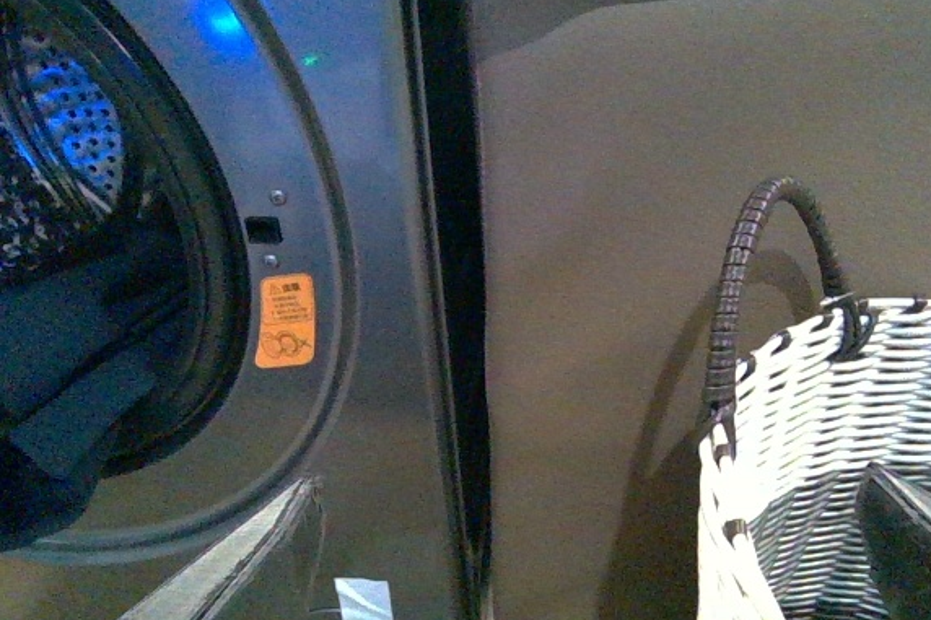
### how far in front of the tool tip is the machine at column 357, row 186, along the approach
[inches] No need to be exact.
9 in ahead.

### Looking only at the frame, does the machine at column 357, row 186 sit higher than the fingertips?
Yes.

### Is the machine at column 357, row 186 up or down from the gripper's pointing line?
Move down.

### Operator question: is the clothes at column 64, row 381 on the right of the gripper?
No.

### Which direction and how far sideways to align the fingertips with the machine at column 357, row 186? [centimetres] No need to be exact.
Close to 9 cm left.

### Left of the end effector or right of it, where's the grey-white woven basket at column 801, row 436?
That's right.

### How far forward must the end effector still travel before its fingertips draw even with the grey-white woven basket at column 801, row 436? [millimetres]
177 mm ahead.

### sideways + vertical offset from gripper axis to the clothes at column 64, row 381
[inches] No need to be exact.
It's 11 in left and 5 in down.

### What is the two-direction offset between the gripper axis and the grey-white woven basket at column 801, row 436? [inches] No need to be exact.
You'd move 5 in right and 5 in down.

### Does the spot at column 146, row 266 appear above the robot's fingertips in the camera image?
Yes.

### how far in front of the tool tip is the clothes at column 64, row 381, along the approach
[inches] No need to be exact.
9 in more.

